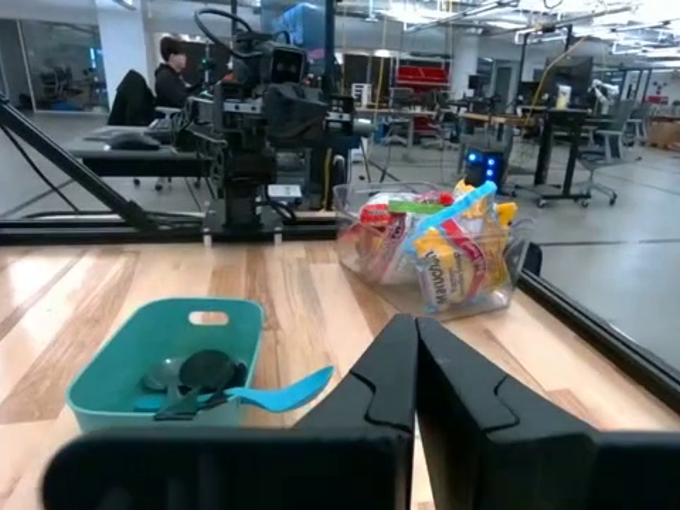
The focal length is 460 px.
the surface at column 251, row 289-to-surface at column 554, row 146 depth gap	467cm.
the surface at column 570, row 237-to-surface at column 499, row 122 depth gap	110cm.
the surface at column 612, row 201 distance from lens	498cm.
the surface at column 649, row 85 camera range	500cm.
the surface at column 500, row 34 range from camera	484cm.
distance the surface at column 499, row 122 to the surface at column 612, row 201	158cm.
